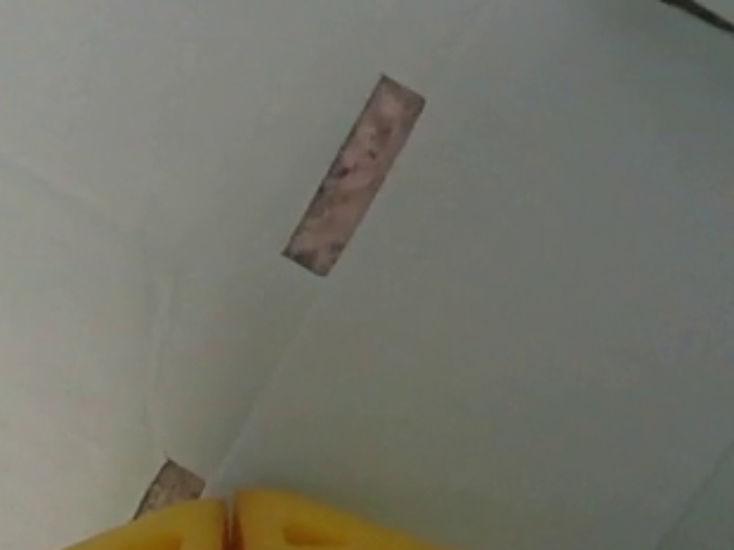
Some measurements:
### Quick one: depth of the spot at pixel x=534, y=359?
3.7 inches

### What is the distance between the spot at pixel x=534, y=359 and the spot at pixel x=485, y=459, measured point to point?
0.4 inches

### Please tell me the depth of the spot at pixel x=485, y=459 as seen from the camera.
3.8 inches

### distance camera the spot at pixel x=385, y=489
3.8 inches

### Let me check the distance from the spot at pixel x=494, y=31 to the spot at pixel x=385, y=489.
1.8 inches

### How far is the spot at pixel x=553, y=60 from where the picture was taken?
3.5 inches

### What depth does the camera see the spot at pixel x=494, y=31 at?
3.5 inches

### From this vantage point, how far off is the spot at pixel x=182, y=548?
3.1 inches

